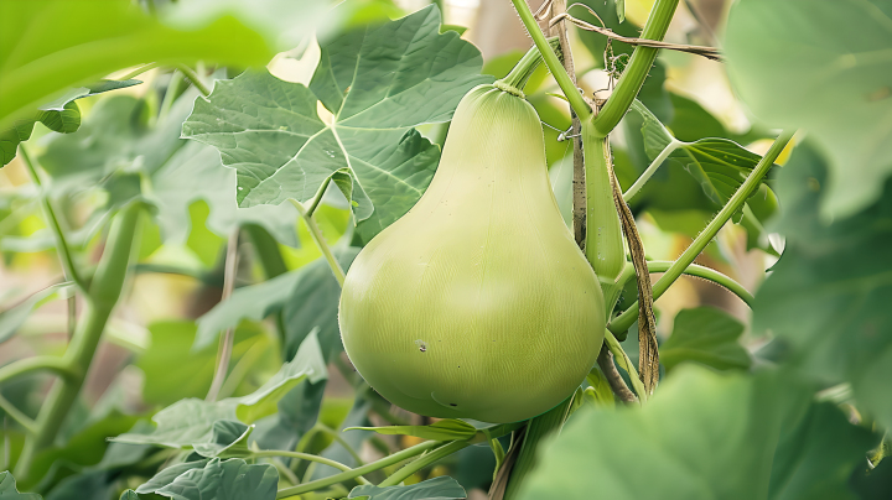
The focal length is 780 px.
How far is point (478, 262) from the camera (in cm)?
43.4
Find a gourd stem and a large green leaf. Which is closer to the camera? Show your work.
Gourd stem: at (709, 232), depth ≈ 49.7 cm
Large green leaf: at (357, 123), depth ≈ 62.1 cm
Comparison: 49.7 < 62.1
Closer: gourd stem
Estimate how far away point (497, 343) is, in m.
0.42
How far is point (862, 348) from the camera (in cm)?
34.3
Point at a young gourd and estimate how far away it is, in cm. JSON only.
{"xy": [476, 280], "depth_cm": 42.8}
